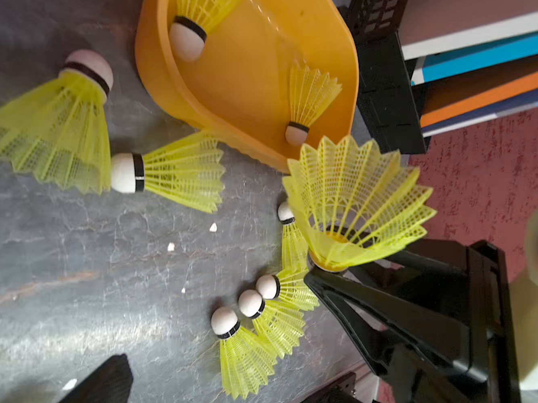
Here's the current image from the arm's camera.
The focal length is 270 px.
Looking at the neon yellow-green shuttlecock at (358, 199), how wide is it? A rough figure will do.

approximately 6 cm

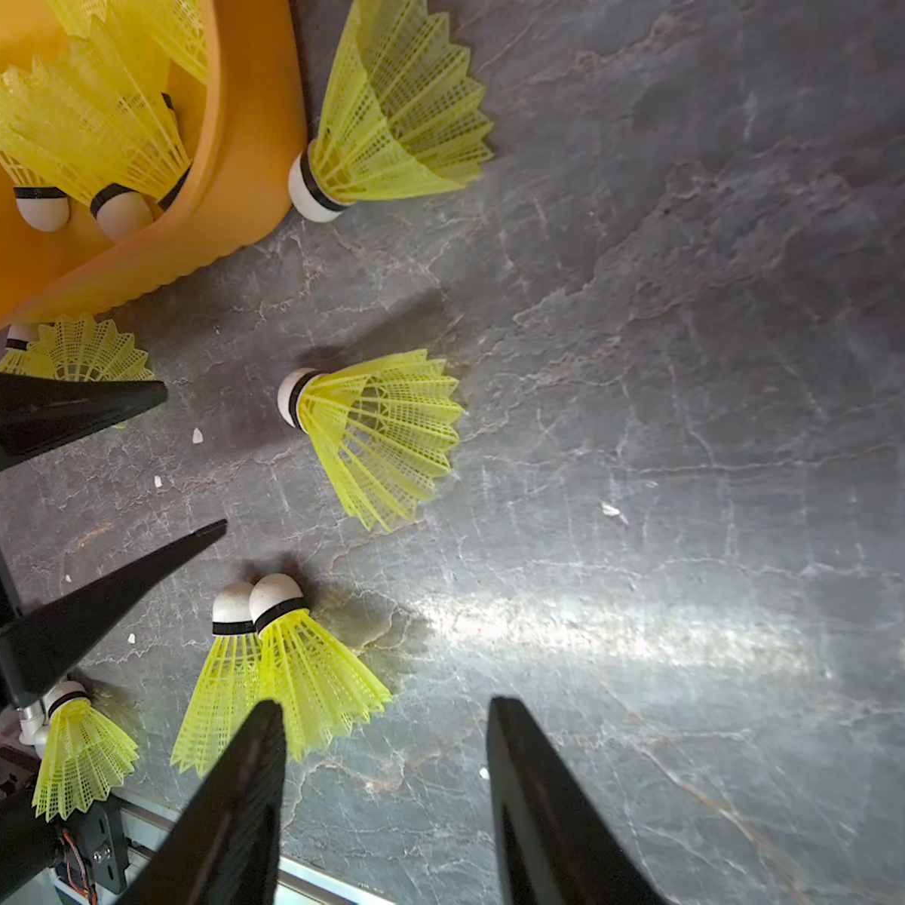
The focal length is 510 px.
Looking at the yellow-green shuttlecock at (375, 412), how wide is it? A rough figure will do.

approximately 7 cm

